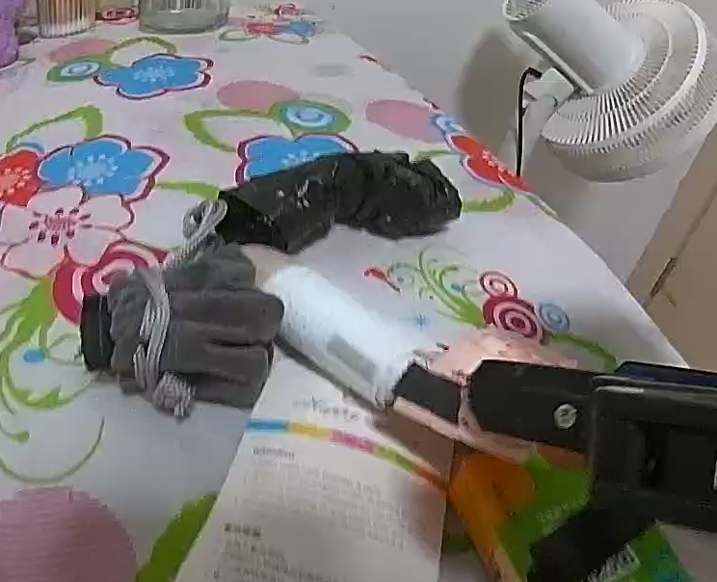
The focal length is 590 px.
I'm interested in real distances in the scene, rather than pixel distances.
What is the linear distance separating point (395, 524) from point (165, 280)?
103 millimetres

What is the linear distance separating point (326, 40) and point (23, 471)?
1.442 ft

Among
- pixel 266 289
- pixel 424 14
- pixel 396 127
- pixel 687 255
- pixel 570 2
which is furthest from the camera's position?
pixel 687 255

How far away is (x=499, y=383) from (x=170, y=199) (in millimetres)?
194

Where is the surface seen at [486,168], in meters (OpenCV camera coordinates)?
(0.076, -0.077, 0.350)

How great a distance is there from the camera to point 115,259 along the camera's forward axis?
0.237 m

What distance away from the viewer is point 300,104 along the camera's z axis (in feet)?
1.230

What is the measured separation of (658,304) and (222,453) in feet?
4.220

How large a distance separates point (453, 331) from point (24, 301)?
6.81 inches

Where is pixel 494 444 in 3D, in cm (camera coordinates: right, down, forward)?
(3.8, 4.1, 15.6)

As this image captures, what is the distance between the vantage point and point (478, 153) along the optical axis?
1.195 feet

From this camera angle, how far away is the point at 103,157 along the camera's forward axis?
30.0 cm

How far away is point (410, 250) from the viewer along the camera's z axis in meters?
0.270

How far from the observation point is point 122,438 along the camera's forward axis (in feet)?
0.570

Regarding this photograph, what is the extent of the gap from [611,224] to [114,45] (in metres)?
1.027

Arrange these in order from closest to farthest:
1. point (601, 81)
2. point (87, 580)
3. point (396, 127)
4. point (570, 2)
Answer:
1. point (87, 580)
2. point (396, 127)
3. point (570, 2)
4. point (601, 81)

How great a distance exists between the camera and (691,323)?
3.774ft

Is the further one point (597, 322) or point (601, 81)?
point (601, 81)

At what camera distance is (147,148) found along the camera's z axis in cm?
31.0

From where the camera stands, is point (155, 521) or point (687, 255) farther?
point (687, 255)

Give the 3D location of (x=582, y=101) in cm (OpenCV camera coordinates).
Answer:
(27.4, -25.2, 68.4)

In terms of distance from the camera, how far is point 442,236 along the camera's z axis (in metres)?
0.284

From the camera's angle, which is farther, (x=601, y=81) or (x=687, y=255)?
(x=687, y=255)
